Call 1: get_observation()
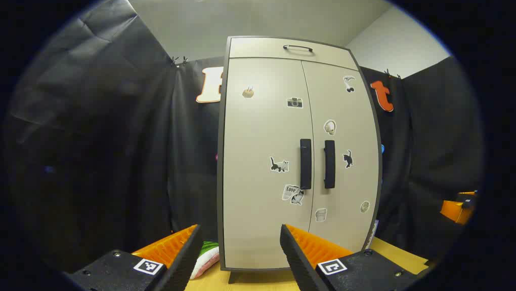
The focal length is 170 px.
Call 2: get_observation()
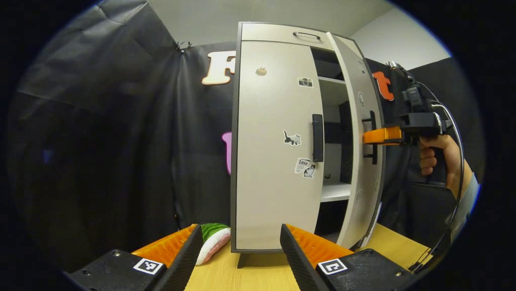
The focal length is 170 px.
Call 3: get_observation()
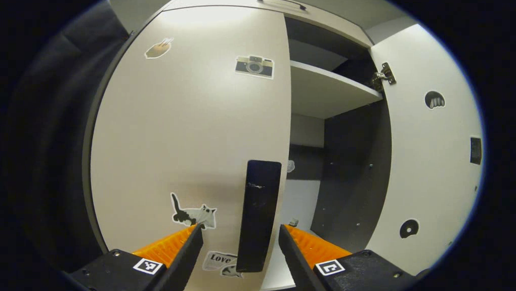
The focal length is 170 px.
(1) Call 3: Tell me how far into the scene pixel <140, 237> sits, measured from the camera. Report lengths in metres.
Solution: ~0.131 m.
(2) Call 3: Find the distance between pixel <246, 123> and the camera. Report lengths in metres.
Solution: ~0.168 m.
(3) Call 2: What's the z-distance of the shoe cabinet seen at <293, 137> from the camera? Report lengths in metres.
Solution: ~0.441 m.
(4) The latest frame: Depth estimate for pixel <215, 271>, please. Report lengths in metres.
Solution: ~0.147 m.
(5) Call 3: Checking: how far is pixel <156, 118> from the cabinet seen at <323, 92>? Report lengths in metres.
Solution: ~0.318 m.
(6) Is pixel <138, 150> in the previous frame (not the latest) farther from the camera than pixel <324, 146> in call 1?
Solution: Yes.
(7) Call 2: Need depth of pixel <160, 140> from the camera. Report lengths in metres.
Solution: ~0.714 m.
